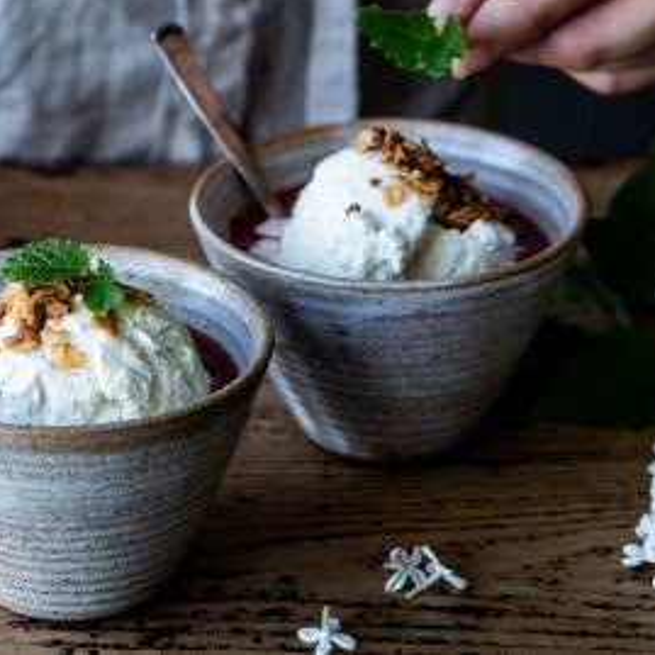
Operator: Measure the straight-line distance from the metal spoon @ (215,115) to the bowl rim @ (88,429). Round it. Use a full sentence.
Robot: Measured point to point, the metal spoon @ (215,115) and the bowl rim @ (88,429) are 18 cm apart.
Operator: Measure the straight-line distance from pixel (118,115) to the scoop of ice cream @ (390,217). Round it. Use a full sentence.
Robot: Measured point to point, pixel (118,115) and the scoop of ice cream @ (390,217) are 28 cm apart.
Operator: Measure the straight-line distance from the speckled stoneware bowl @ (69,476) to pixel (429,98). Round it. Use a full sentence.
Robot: Measured point to point, the speckled stoneware bowl @ (69,476) and pixel (429,98) are 44 cm apart.
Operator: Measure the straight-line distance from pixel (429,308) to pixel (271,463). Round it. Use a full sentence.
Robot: Measured point to point, pixel (429,308) and pixel (271,463) are 7 cm apart.
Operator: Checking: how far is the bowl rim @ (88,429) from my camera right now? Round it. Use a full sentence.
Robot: In this image, the depth of the bowl rim @ (88,429) is roughly 79 cm.
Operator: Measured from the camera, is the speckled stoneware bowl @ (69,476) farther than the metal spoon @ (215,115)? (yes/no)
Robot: no
